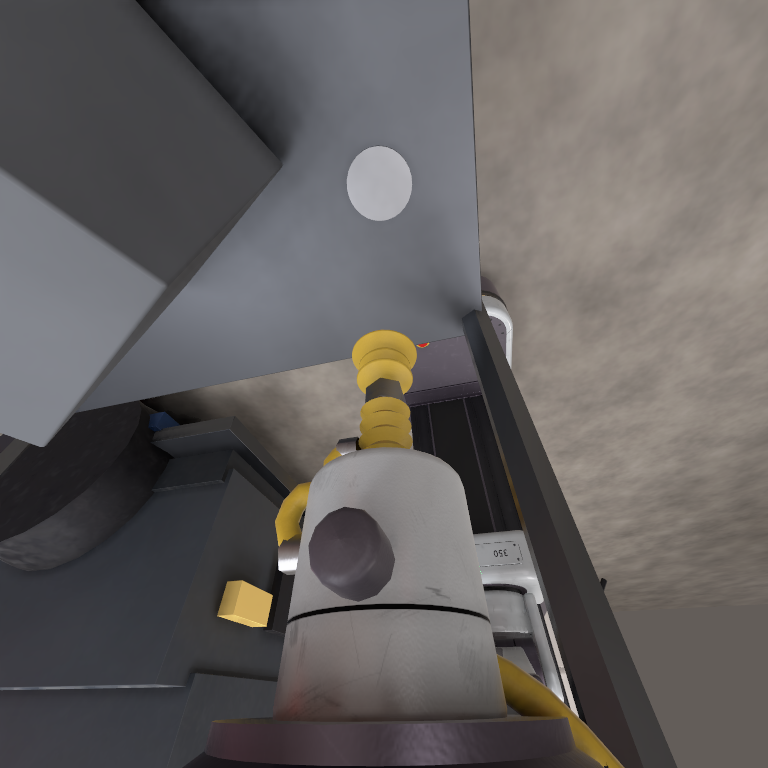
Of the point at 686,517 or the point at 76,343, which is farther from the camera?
the point at 686,517

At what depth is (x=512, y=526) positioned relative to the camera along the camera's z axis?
2.859 ft

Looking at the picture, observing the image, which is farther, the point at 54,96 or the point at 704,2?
the point at 704,2

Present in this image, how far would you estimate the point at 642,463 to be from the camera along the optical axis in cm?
206.0

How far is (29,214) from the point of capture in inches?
4.41

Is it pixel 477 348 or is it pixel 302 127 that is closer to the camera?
pixel 302 127

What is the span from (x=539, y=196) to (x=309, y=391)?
1.194 m

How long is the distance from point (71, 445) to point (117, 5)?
1.645 meters

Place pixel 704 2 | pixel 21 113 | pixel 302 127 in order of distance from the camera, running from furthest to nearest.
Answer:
pixel 704 2 > pixel 302 127 > pixel 21 113

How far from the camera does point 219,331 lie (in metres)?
0.414

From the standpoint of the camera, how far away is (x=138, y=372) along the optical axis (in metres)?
0.464

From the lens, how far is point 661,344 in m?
1.381

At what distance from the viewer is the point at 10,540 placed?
1052 mm

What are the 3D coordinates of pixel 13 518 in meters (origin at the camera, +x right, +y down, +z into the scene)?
(-1.267, 0.460, 1.103)

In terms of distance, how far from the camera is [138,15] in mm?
213

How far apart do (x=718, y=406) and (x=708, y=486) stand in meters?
1.030

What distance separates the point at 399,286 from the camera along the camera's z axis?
0.371m

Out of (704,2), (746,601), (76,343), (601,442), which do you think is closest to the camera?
(76,343)

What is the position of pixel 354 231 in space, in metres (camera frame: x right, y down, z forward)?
(-0.030, -0.155, 0.328)

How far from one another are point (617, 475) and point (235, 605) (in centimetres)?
233.8

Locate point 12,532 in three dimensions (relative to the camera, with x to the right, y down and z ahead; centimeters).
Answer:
(-121.9, 48.7, 105.8)

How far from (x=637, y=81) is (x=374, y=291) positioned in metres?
0.998

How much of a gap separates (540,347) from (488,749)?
1520 mm
